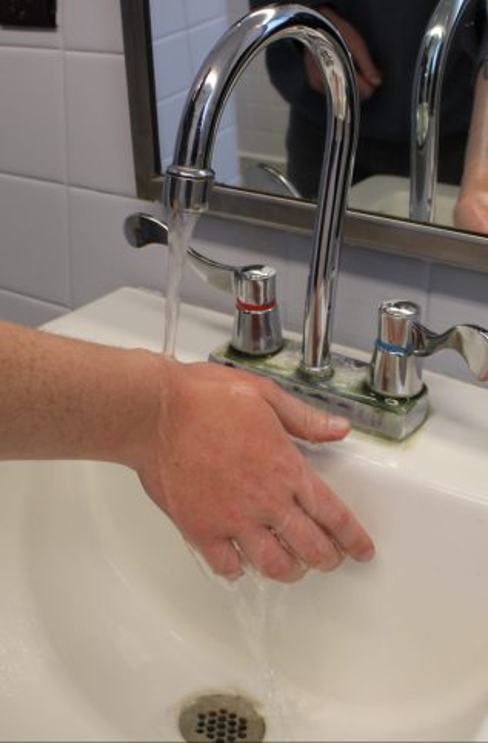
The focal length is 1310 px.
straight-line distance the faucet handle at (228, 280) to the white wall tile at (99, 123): 7.8 inches.
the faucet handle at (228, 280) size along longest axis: 5.2 inches.
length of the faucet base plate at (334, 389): 5.6 inches.
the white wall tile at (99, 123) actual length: 4.2 inches.
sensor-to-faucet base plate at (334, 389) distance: 34.3 inches.
